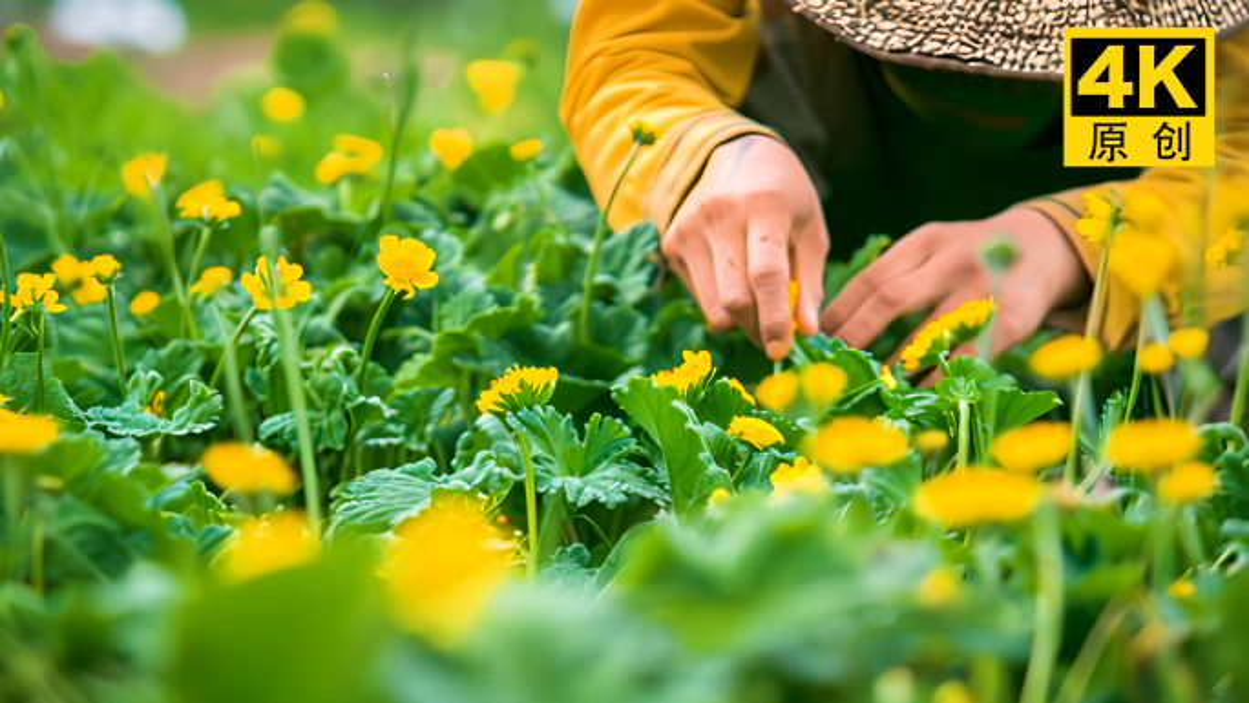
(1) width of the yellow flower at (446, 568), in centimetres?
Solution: Just about 5.0 centimetres.
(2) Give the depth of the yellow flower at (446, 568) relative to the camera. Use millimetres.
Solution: About 506 millimetres from the camera.
